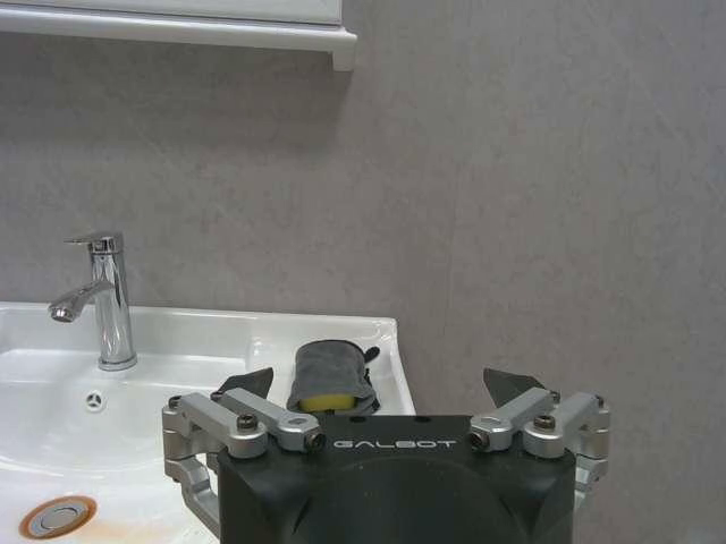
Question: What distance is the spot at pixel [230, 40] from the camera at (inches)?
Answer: 21.0

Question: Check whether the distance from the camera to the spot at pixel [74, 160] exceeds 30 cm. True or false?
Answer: true

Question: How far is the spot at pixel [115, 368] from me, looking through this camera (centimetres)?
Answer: 62.2

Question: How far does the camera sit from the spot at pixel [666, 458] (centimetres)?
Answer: 76.9

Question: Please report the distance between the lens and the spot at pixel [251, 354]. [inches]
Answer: 26.2

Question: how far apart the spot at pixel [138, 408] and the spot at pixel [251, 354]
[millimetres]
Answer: 165

